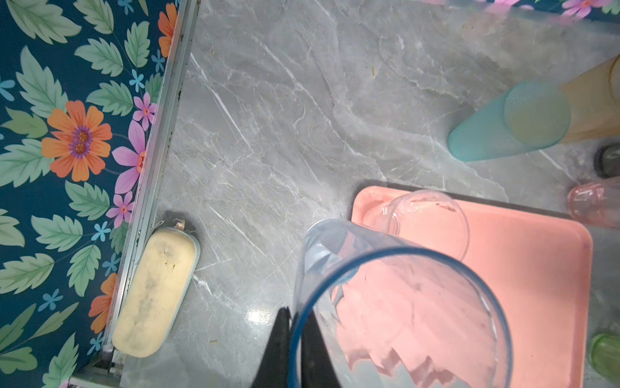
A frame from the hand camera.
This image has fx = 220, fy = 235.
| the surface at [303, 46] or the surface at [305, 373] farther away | The surface at [303, 46]. |
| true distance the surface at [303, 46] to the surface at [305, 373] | 443 millimetres. |
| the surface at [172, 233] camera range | 326 millimetres. |
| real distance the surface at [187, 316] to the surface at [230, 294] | 76 millimetres. |
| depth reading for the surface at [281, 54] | 390 millimetres. |
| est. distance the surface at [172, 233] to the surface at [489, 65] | 592 millimetres. |
